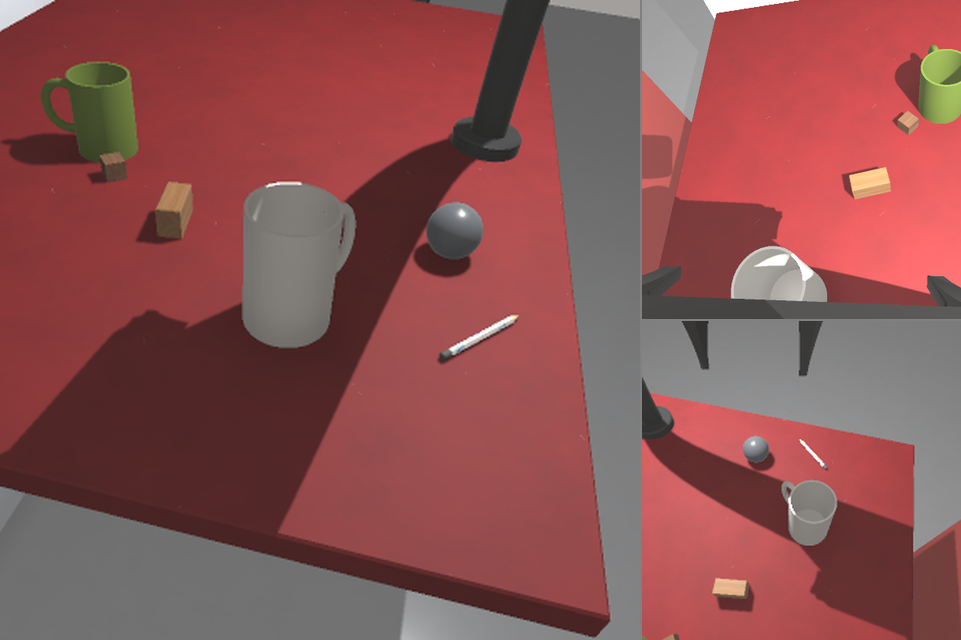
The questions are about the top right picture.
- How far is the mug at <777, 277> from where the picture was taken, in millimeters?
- The mug at <777, 277> sits about 465 mm away.
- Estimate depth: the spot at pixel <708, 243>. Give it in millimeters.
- About 524 mm.
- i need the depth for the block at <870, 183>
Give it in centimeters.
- I'd say 46.8 cm.
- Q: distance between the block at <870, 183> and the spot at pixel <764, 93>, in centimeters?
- Roughly 27.6 cm.
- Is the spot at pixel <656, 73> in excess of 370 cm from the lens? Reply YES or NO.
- NO.
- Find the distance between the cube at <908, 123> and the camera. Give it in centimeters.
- That's 50.8 cm.
